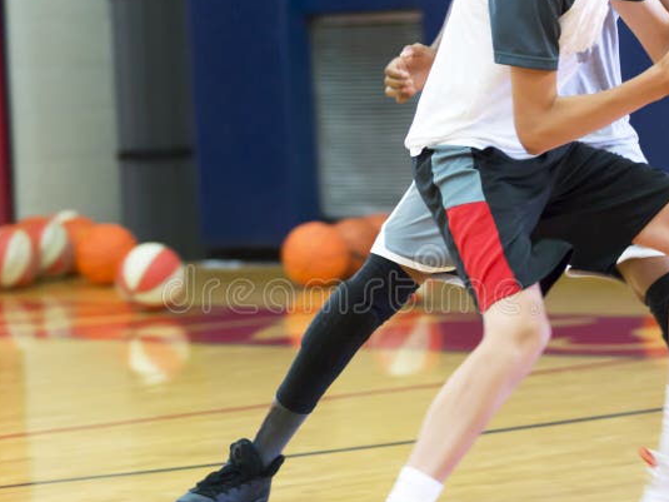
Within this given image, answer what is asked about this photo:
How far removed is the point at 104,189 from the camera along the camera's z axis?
868 inches

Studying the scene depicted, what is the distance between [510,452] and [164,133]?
12.9 metres

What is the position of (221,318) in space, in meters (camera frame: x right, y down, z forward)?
(-0.48, 0.29, 13.88)

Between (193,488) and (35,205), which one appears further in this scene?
(35,205)

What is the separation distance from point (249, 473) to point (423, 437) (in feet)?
3.71

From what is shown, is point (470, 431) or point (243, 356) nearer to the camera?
point (470, 431)

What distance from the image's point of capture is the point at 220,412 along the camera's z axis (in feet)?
29.0

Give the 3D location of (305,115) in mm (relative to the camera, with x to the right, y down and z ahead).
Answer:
(-164, -771, 18524)

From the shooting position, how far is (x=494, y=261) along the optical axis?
4.96 metres

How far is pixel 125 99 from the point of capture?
20.3 meters

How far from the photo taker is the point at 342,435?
314 inches

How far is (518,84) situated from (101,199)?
17248 mm

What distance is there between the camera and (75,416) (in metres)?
9.00

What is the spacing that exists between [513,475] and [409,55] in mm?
1130

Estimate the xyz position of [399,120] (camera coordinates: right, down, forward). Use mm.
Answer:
(363, -727, 18130)

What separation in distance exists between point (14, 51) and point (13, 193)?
951 millimetres

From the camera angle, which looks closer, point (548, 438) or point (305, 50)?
point (548, 438)

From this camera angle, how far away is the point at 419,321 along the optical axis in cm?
1285

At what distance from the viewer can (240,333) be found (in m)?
12.6

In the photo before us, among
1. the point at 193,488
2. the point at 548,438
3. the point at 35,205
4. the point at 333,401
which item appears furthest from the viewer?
the point at 35,205

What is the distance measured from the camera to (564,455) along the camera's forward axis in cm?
719

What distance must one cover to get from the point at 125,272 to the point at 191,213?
5372 mm

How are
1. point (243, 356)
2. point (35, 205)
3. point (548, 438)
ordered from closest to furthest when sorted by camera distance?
1. point (548, 438)
2. point (243, 356)
3. point (35, 205)
